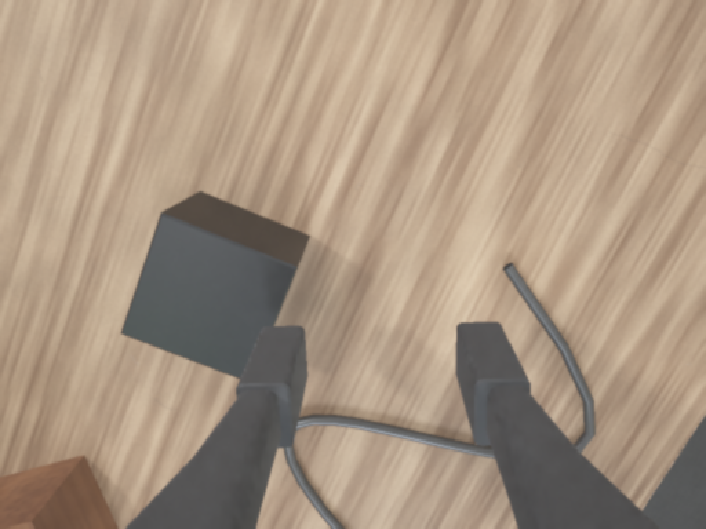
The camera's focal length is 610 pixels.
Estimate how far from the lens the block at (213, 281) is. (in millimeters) The camera is 165 millimeters from the block at (213, 281).
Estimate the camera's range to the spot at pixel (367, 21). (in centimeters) About 18.5 centimeters.
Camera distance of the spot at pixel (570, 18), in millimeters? It's about 184 millimeters away.
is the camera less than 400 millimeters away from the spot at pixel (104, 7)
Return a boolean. true
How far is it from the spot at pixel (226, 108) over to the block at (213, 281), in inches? That's roughly 2.4 inches.
